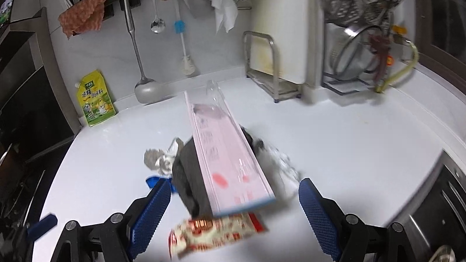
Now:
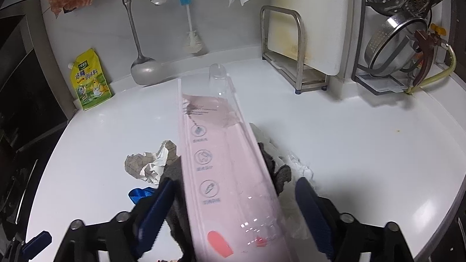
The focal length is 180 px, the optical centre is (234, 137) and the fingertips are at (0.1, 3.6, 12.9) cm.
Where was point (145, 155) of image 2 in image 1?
[158, 151]
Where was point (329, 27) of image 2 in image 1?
[295, 46]
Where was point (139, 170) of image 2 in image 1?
[154, 162]
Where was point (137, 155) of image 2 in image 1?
[153, 150]
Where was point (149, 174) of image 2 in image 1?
[162, 164]
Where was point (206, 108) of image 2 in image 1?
[206, 109]
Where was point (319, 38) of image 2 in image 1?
[288, 55]
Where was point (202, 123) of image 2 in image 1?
[205, 117]
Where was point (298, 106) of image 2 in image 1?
[277, 113]
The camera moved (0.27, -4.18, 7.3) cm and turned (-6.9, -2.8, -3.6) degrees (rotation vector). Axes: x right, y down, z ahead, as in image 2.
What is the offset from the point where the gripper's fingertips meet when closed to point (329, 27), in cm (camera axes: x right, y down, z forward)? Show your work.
In image 1: (295, 46)
Lens distortion: too large to triangulate
Estimated depth ≈ 21.1 cm
Right of the camera ≈ 14.7 cm
Down from the camera ≈ -16.9 cm
Offset = (right, down, depth) - fingertips = (14.7, -16.9, 21.1) - (0.1, 3.6, 12.9) = (14.6, -20.5, 8.2) cm
Would the fingertips close on that exact spot? no
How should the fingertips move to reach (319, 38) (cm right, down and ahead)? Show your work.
In image 1: (288, 55)
Lens distortion: too large to triangulate
Estimated depth ≈ 24.0 cm
Right of the camera ≈ 14.0 cm
Down from the camera ≈ -16.3 cm
Offset = (right, down, depth) - fingertips = (14.0, -16.3, 24.0) - (0.1, 3.6, 12.9) = (13.9, -19.9, 11.1) cm
Would the fingertips close on that exact spot? no
